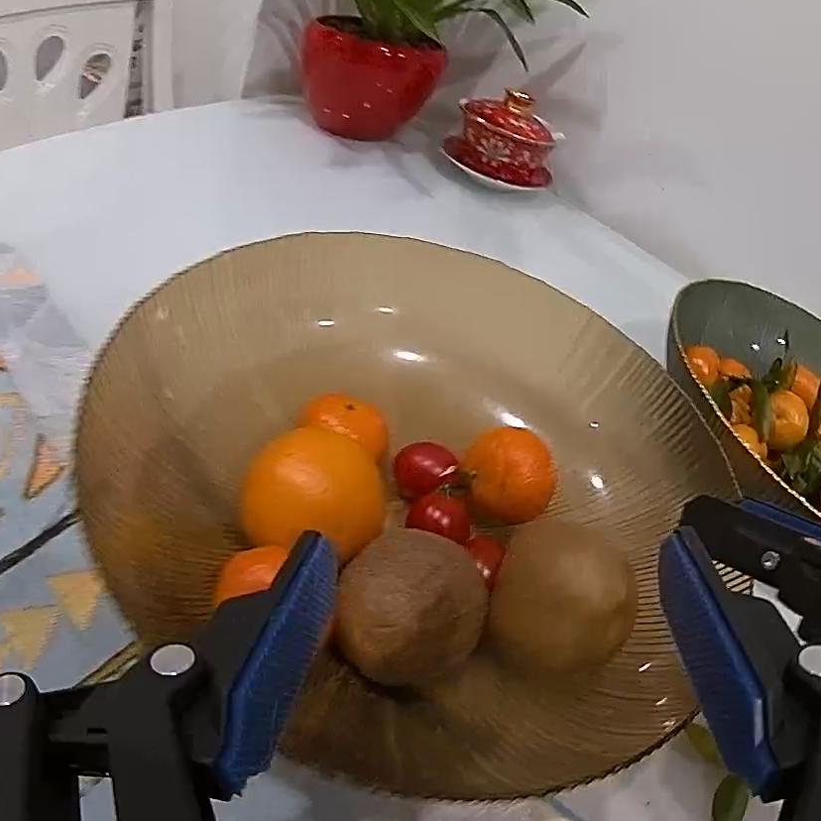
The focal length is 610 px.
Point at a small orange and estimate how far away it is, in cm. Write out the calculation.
Location: (335, 411)
Edges: (307, 403), (388, 438)
Apparent size = √((388 − 307)² + (438 − 403)²) = 88 px
True size ≈ 4.0 cm
Depth = focal length × true size ÷ apparent size = 610 × 4.0 ÷ 88 = 27.7 cm
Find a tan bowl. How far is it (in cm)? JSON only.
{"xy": [451, 340], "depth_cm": 32.9}
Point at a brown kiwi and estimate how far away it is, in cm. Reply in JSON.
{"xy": [567, 591], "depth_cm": 20.8}
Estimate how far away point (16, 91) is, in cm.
41.7
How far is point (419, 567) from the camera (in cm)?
20.3
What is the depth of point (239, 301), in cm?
26.2
